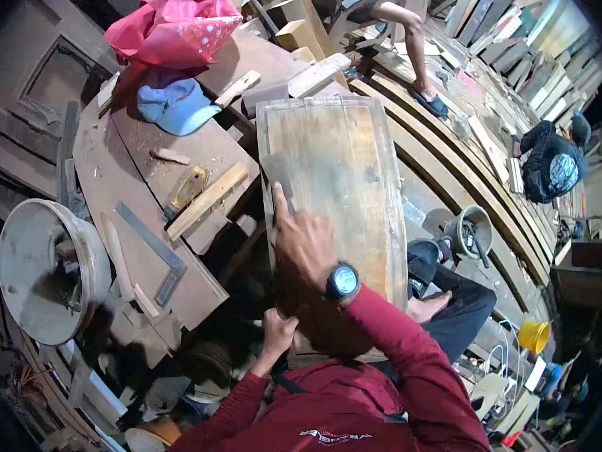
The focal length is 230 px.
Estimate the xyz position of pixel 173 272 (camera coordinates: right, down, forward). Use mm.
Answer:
(-258, 96, 410)

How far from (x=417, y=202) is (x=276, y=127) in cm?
110.3

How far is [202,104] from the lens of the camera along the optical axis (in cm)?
45.5

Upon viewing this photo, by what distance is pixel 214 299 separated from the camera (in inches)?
16.15

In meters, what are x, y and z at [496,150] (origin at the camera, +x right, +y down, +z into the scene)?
(1.414, -0.530, 1.138)

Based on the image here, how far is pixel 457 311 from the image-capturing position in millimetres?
534

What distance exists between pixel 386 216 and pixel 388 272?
0.115m

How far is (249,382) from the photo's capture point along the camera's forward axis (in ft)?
1.256

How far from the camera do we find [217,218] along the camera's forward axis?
0.425m

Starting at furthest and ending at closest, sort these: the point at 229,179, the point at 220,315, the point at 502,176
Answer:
the point at 502,176 → the point at 220,315 → the point at 229,179

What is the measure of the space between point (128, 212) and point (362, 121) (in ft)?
1.822

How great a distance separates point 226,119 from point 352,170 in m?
0.321

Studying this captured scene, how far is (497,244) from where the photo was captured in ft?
3.826

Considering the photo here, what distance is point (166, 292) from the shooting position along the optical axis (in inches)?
15.93

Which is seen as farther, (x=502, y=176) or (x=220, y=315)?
(x=502, y=176)

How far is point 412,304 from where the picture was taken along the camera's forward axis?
0.540 m

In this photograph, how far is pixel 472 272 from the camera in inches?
45.82

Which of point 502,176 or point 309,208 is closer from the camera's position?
point 309,208

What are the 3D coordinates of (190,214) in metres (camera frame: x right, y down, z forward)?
(-0.209, -0.021, 0.403)

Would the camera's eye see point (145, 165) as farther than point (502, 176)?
No

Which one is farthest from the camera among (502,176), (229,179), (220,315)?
(502,176)

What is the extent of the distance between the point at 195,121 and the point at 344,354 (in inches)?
24.29

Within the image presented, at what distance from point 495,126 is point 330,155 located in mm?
2064
